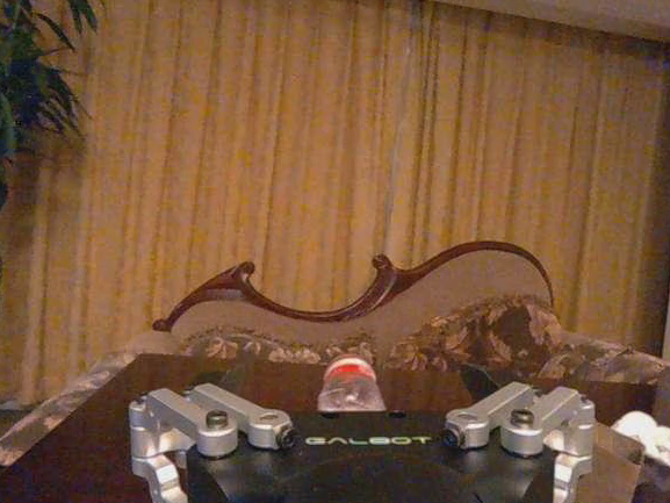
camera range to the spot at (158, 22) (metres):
2.27
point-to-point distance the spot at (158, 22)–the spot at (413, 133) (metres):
1.40
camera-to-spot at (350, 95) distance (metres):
2.42
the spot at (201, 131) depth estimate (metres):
2.31
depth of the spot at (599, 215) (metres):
2.68
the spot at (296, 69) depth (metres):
2.37
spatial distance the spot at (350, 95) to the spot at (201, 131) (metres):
0.79
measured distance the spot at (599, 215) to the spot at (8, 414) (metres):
3.35
